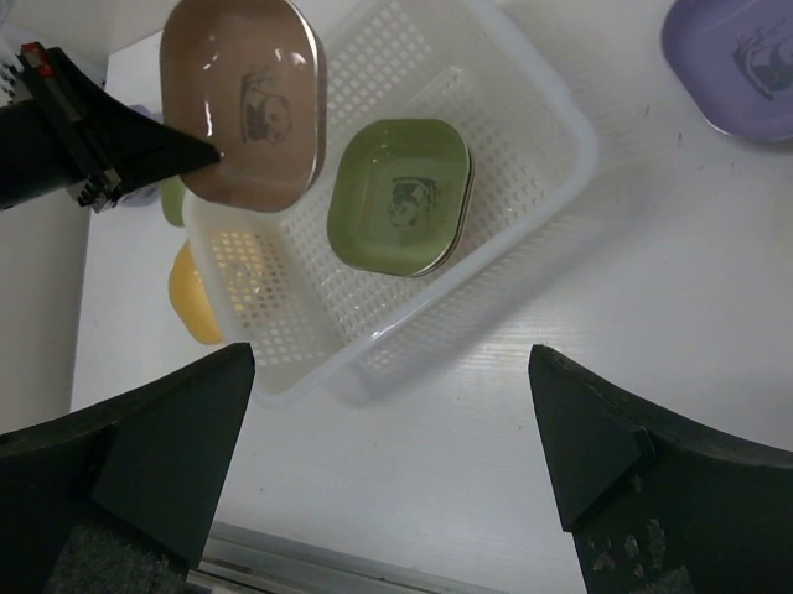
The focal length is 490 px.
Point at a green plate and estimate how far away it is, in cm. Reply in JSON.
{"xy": [405, 170], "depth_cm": 46.7}
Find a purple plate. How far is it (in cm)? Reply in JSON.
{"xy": [727, 48], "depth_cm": 37.2}
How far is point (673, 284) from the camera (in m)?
0.37
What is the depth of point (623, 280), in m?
0.39
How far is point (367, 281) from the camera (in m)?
0.50
